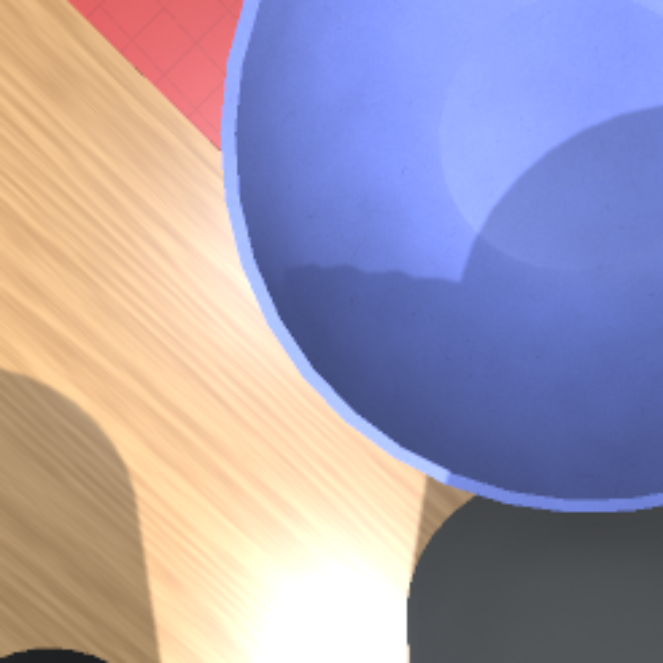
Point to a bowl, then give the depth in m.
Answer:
[621, 109], 0.248 m

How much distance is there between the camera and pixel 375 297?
0.248m

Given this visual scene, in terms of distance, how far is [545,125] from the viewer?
0.819ft

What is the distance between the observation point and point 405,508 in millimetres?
281

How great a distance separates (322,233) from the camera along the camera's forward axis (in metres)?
0.240

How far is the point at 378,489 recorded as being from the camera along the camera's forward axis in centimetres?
28.0
